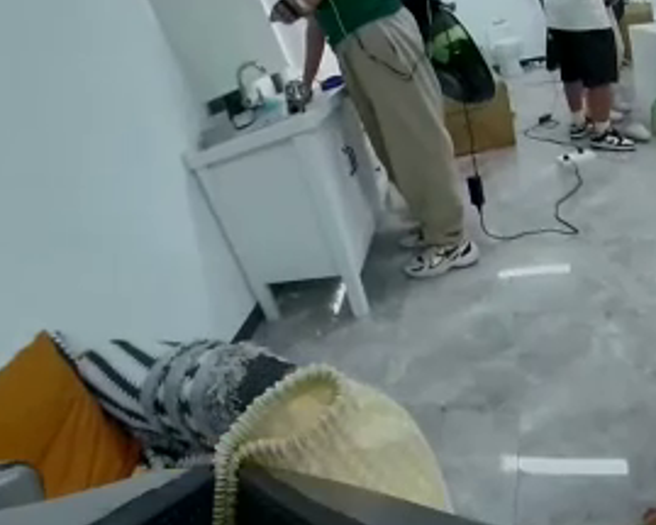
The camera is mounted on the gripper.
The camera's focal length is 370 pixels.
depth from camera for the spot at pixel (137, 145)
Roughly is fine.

1.1 m.

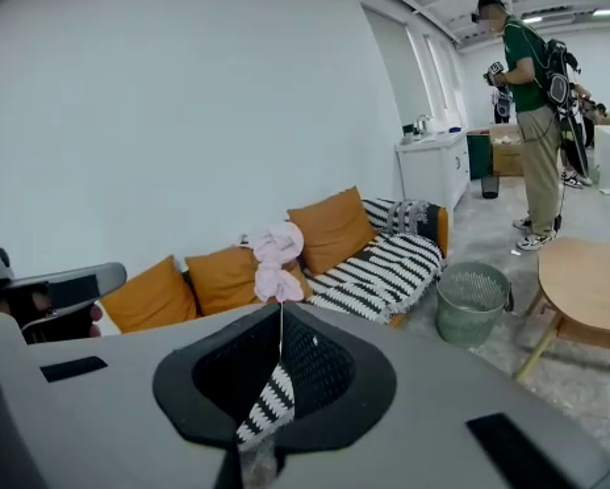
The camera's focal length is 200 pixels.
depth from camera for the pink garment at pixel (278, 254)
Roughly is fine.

0.8 m.

